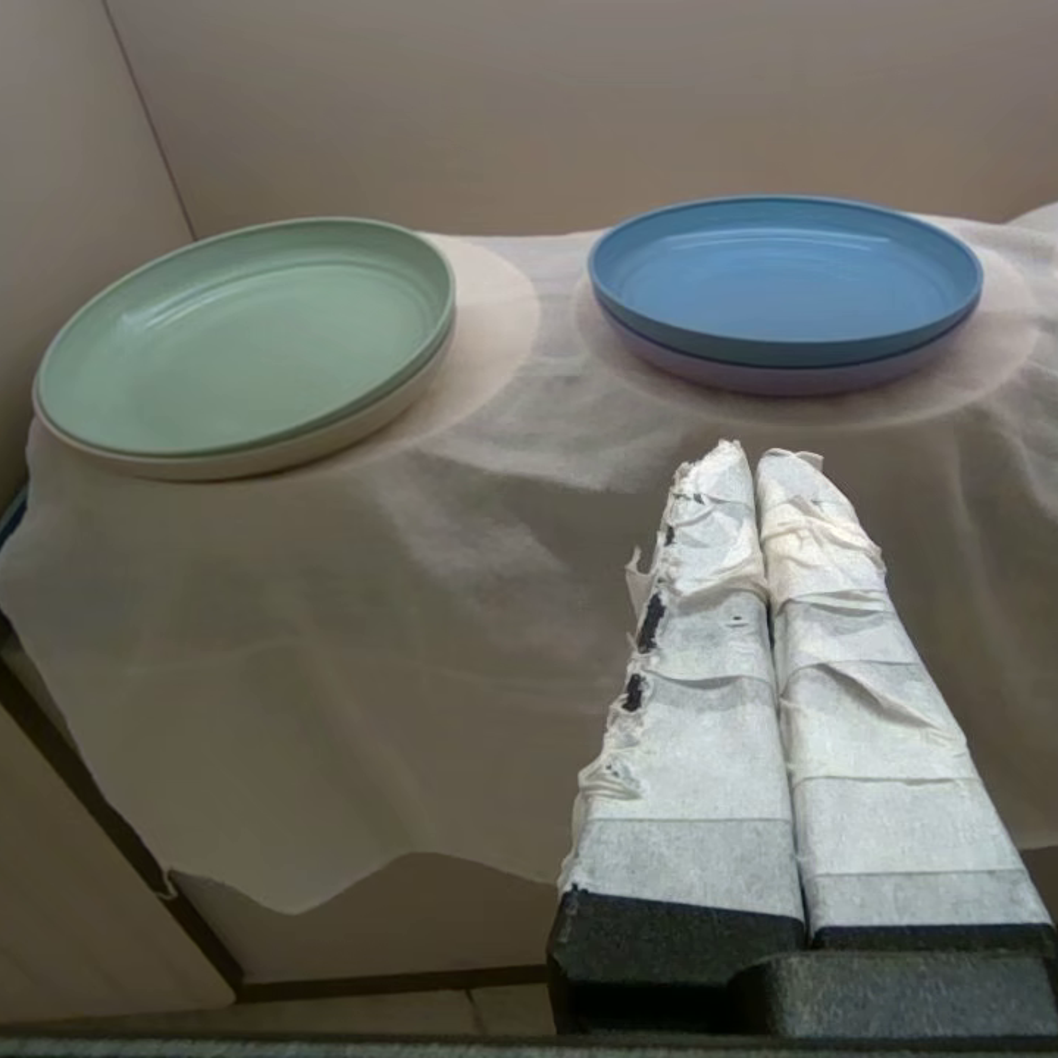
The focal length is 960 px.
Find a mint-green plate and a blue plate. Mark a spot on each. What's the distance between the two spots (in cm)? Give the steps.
Mint-green plate: at (263, 332), depth ~ 48.0 cm
Blue plate: at (779, 281), depth ~ 51.0 cm
Offset across the image ~ 26.5 cm
Depth offset = 51.0 - 48.0 = 3.0 cm
Distance = sqrt(offset across the image**2 + depth offset**2) = sqrt(26.5**2 + 3.0**2) = 26.7 cm
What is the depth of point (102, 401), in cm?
43.9
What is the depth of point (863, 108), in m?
0.649
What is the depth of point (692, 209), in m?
0.543
